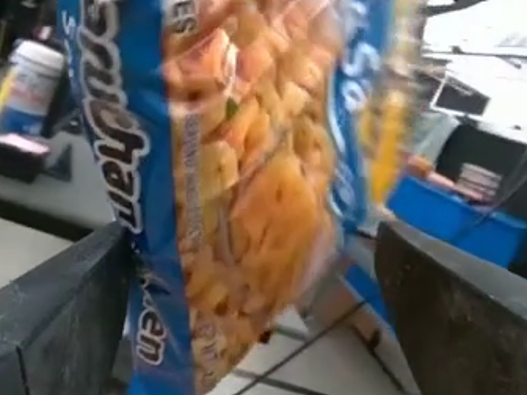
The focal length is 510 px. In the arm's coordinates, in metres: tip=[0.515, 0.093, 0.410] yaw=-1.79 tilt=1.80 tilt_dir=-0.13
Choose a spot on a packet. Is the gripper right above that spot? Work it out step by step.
Packet: at (240, 0)
Going straight down, the gripper lands at: (234, 312)
Offset right in the image ≈ -0.021 m
Offset up in the image ≈ -0.020 m (measured in the arm's xy plane; from this camera angle, the point appears above the landing spot)
Image right, in the arm's axes = (cos(yaw), sin(yaw)) = (cos(-1.79), sin(-1.79)) = (-0.217, -0.976)
Image up, in the arm's axes = (-sin(yaw), cos(yaw)) = (0.976, -0.217)
Move = offset right * image right + offset up * image up = -0.021 * (-0.217, -0.976) + (-0.020) * (0.976, -0.217) = (-0.015, 0.025) m
New position = tip + move = (0.515, 0.093) + (-0.015, 0.025) = (0.500, 0.118) m
Distance to move = sqrt((-0.015)^2 + 0.025^2) = 0.029 m
Lined up (within 0.02 m)? 0.029 >= 0.02, so no
